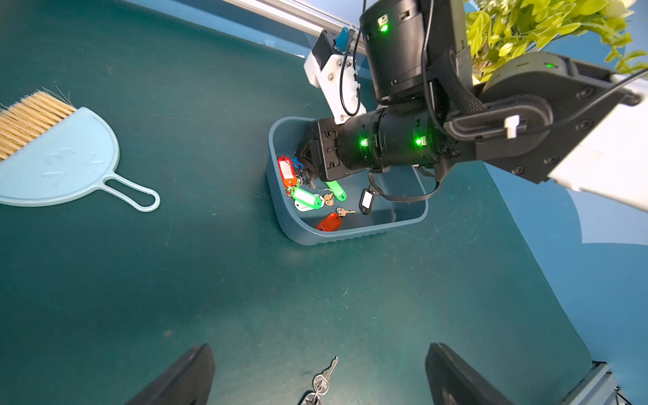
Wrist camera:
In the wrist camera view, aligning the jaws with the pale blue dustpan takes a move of twenty-five centimetres to the left and three centimetres up.
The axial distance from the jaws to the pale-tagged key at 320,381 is eight centimetres.
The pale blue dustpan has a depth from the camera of twenty-two centimetres.
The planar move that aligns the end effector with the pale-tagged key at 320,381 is zero centimetres to the right and eighteen centimetres down.
